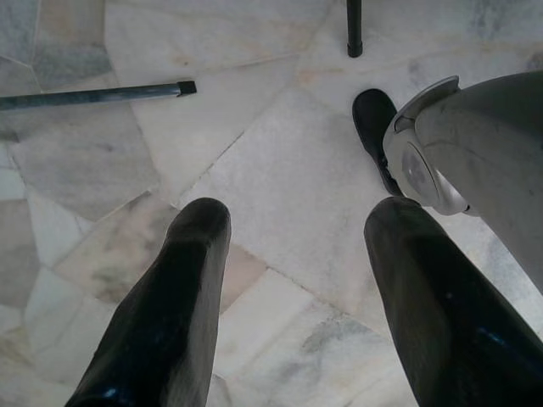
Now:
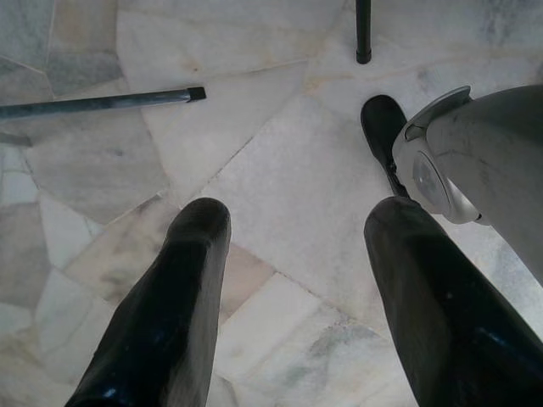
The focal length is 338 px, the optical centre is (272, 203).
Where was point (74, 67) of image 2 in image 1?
[61, 61]
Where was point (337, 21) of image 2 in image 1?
[328, 14]
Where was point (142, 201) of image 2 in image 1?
[132, 197]
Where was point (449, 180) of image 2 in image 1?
[437, 170]
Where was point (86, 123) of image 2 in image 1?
[75, 118]
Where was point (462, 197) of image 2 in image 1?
[451, 187]
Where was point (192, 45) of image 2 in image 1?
[182, 38]
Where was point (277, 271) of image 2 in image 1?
[269, 267]
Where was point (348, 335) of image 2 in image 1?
[341, 330]
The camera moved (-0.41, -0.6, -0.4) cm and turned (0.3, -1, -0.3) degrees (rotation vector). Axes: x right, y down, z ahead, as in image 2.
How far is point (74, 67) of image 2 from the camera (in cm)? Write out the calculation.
In image 1: (61, 61)
Lens distortion: small
Without the rotation = (61, 61) rotated by (-0.3, 1, 0.3) degrees = (70, 63)
Disparity in x = 70 - 74 = -4 px, too small to triangulate
Depth ≈ 63.3 cm
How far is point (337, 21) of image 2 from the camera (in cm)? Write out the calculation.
In image 1: (328, 14)
Lens distortion: small
Without the rotation = (328, 14) rotated by (-0.3, 1, 0.3) degrees = (335, 16)
Disparity in y = 16 - 21 = -5 px, too small to triangulate
Depth ≈ 54.7 cm
